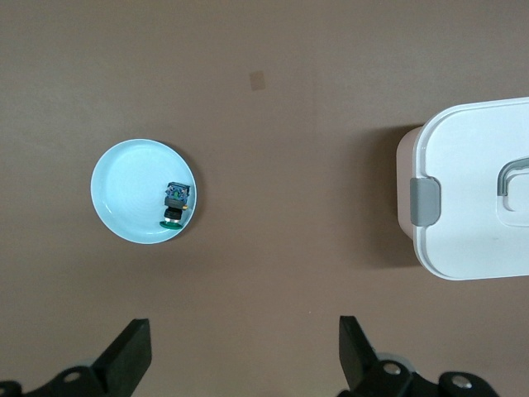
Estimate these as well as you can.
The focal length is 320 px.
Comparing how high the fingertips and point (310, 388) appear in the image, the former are higher.
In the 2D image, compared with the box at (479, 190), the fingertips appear lower.
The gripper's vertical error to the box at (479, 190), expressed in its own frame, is 5 cm up.
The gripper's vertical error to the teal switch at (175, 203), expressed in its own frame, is 3 cm up.
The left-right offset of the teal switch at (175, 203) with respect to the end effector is 15 cm left.
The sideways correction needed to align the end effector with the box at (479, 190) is 29 cm right.
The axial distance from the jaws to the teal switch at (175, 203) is 38 cm.
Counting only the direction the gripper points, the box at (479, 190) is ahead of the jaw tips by 26 cm.
